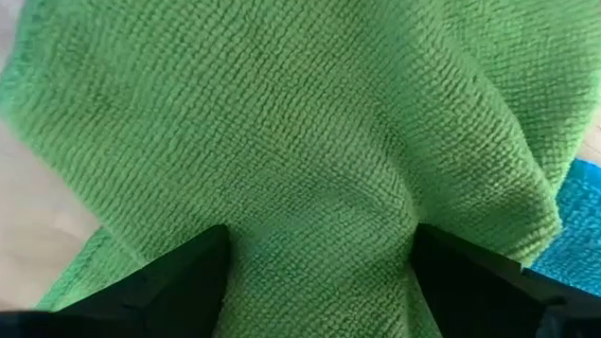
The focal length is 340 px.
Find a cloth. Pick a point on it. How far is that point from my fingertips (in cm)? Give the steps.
Where the fingertips would meet: pixel (326, 238), depth: about 10.9 cm
Cloth: pixel (313, 117), depth: about 9.8 cm
Ahead = object depth - fingertip depth = 9.8 - 10.9 = -1.1 cm
Right of the fingertips: about -0.5 cm
Down from the fingertips: about -3.7 cm
Straight-line distance = sqrt(ahead^2 + right^2 + down^2) = sqrt((-1.1)^2 + (-0.5)^2 + (-3.7)^2) = 3.9 cm
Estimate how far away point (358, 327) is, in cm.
10.4
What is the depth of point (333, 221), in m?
0.102
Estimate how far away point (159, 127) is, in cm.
9.8
